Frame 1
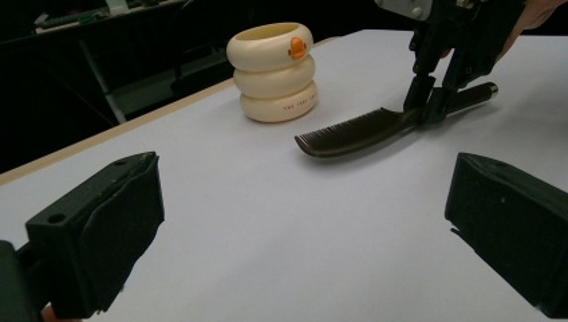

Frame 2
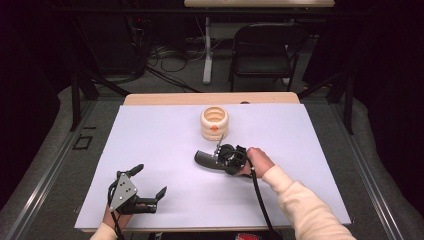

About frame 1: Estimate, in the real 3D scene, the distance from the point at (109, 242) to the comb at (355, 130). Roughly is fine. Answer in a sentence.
Taking depth into account, the point at (109, 242) and the comb at (355, 130) are 10 inches apart.

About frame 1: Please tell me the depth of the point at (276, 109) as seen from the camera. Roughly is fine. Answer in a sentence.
As far as I can tell, the point at (276, 109) is 14 inches from the camera.

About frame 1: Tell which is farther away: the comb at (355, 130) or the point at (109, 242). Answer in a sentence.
For the comb at (355, 130) versus the point at (109, 242), the deeper object is the comb at (355, 130).

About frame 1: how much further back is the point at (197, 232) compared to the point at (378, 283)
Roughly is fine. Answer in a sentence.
Along the optical axis, the point at (197, 232) is offset behind the point at (378, 283) by 2 inches.

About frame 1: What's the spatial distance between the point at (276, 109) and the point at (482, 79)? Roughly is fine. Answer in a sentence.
As the crow flies, the point at (276, 109) to the point at (482, 79) is 11 inches.

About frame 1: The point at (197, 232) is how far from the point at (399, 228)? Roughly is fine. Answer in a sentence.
The direct distance between the point at (399, 228) and the point at (197, 232) works out to 6 inches.

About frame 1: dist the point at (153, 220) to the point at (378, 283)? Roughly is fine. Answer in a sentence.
Measured in 3D, the distance from the point at (153, 220) to the point at (378, 283) is 6 inches.

